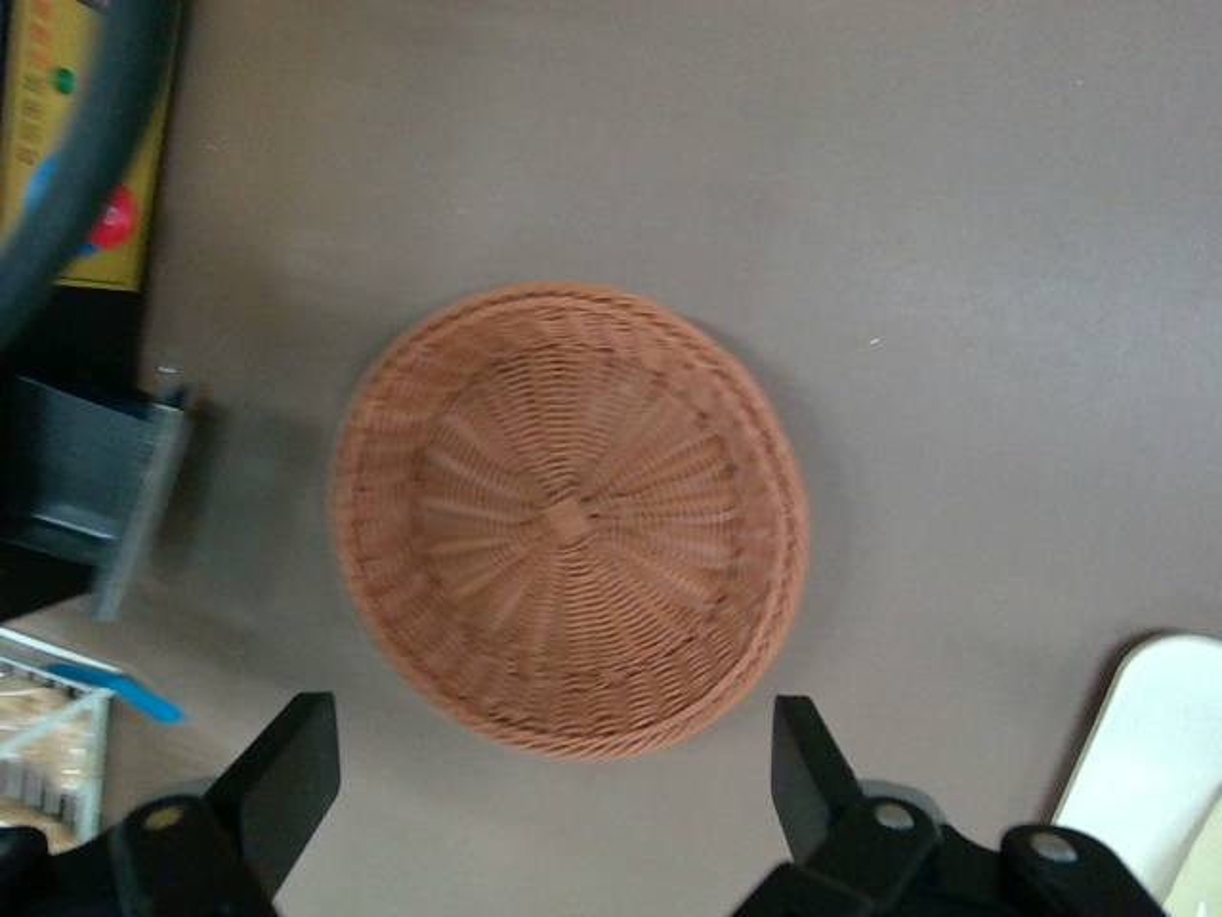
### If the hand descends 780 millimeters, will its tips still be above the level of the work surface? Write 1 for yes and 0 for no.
0

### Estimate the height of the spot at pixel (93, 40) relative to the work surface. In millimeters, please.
72

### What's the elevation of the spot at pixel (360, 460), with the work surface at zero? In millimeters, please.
43

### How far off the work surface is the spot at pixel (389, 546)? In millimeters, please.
28

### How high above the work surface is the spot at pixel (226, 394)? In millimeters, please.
0

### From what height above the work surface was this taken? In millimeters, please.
459

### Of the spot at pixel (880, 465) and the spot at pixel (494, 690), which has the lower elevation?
spot at pixel (880, 465)

